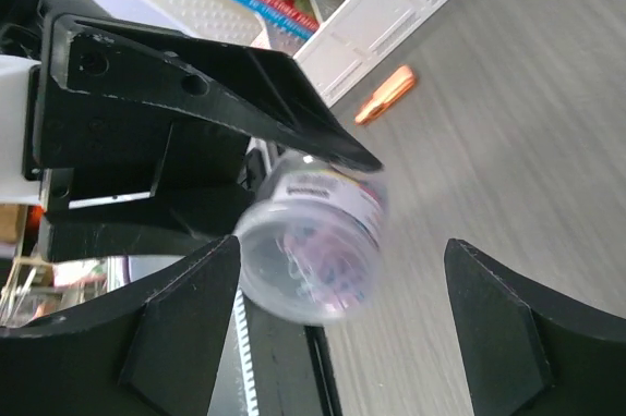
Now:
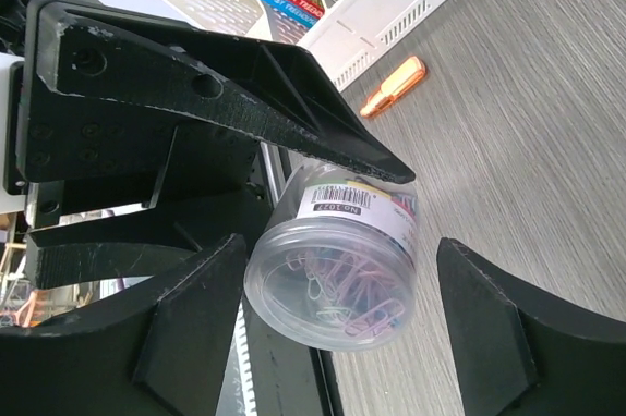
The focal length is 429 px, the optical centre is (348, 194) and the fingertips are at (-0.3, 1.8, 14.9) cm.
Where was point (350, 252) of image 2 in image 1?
[320, 231]
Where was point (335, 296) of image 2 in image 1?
[309, 272]
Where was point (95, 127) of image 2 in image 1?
[100, 122]
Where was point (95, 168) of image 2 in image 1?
[100, 157]
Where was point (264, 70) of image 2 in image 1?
[249, 72]
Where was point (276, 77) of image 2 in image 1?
[260, 79]
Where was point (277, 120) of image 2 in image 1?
[257, 115]
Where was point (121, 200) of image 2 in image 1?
[124, 189]
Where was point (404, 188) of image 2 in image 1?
[372, 178]
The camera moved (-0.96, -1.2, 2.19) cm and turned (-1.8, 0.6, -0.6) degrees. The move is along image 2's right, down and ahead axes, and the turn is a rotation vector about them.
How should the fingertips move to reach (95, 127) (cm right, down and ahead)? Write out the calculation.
In image 1: (100, 122)
Lens distortion: small
Corrected for the turn = (100, 122) rotated by (1.8, -0.6, 0.6) degrees = (93, 105)
Disparity in y = 105 − 127 = -22 px
Pixels from centre = 105 − 194 = -89 px
Depth = (focal length × move down − pixels from centre × move ahead) ÷ disparity = (429 × (-1.2) − (-89) × 2.19) ÷ (-22) = (-514.8 − (-194.91)) ÷ (-22) = -319.89 ÷ (-22) = 14.5 cm
Right of the camera ≈ -8.7 cm
Down from the camera ≈ -2.3 cm
Offset = (right, down, depth) − fingertips = (-8.7, -2.3, 14.5) − (-0.3, 1.8, 14.9) = (-8.4, -4.1, -0.4) cm
Would closing now pinch that exact spot? no
